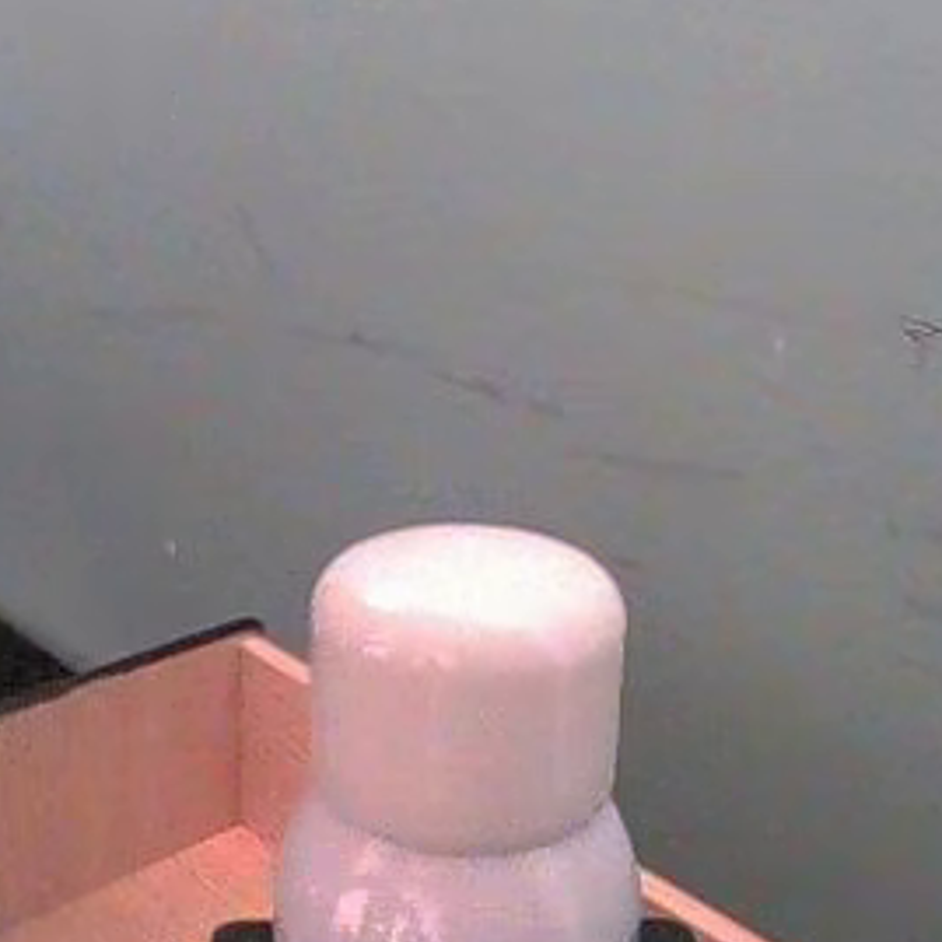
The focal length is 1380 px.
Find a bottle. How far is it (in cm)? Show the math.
Position in the image: (453, 905)
Endpoints: (274, 901), (639, 901)
Size in the image = 639 - 274 = 365 px
Real size ~ 3.8 cm
Distance = focal length * real size / size in the image = 1380 * 3.8 / 365 = 14.4 cm
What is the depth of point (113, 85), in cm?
46.6
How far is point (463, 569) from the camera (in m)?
0.137
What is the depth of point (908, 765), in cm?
31.7
